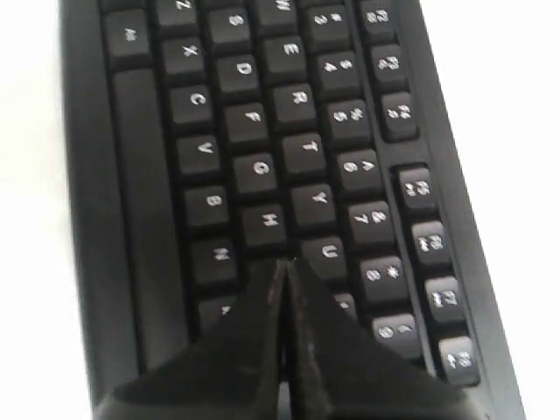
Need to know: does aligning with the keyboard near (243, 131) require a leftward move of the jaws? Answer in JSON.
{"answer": true}
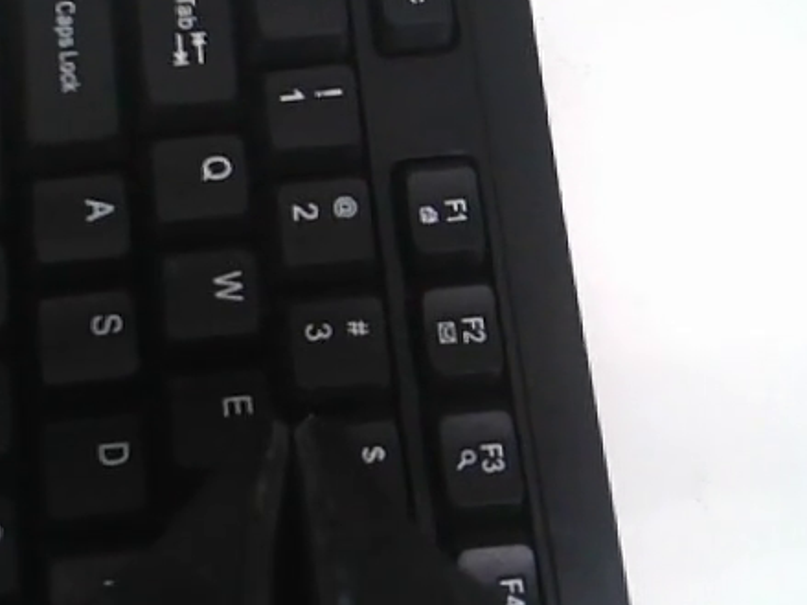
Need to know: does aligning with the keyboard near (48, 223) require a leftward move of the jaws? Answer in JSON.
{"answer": true}
